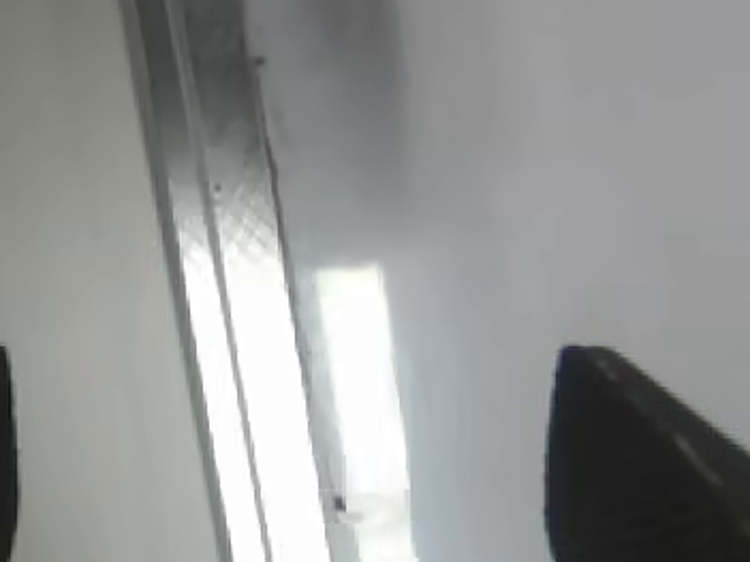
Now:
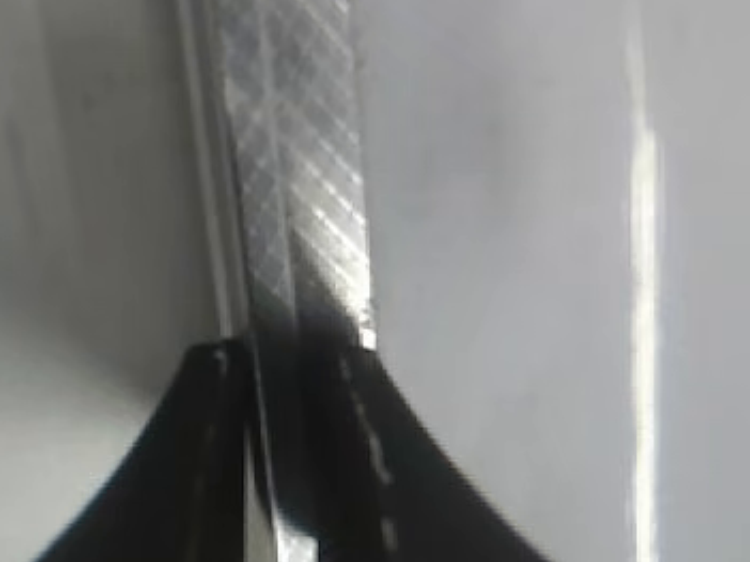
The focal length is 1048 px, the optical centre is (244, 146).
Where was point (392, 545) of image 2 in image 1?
on the gripper
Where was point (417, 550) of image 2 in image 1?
on the gripper
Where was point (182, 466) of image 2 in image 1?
on the gripper
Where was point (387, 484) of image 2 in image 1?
on the gripper
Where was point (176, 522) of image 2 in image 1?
on the gripper
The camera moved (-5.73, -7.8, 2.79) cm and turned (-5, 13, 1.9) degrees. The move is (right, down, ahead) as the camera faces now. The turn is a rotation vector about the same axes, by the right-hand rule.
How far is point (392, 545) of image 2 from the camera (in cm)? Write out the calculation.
In image 1: it moves with the camera, so can't triangulate
Depth by eye ~ 7.8 cm
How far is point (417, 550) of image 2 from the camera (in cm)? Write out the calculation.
In image 1: it moves with the camera, so can't triangulate
Depth by eye ~ 7.8 cm
